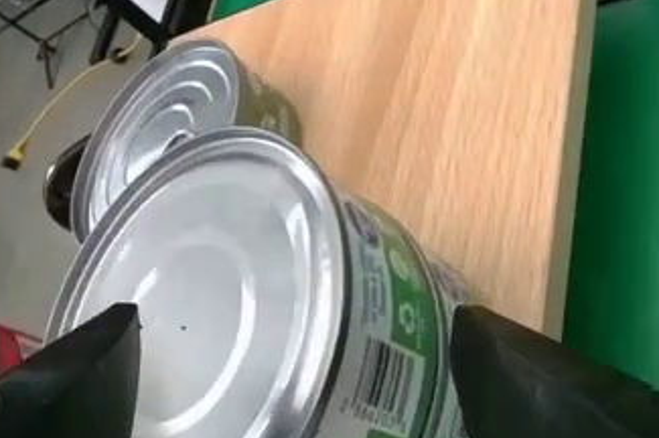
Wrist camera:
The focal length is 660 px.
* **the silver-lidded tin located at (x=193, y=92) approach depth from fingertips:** 129 mm
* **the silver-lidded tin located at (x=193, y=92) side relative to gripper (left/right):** Left
